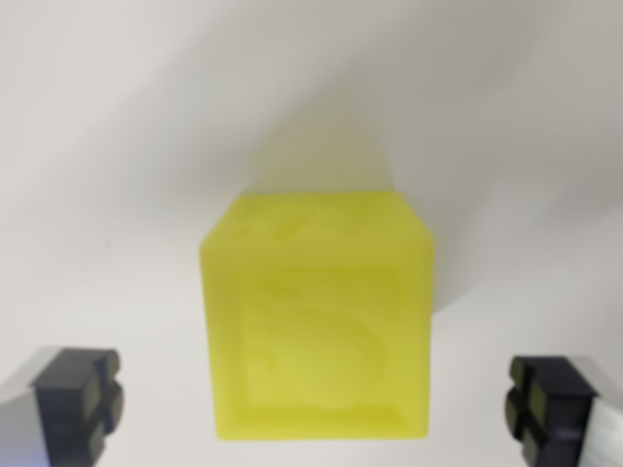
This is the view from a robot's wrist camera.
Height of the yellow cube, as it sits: 5.8 centimeters
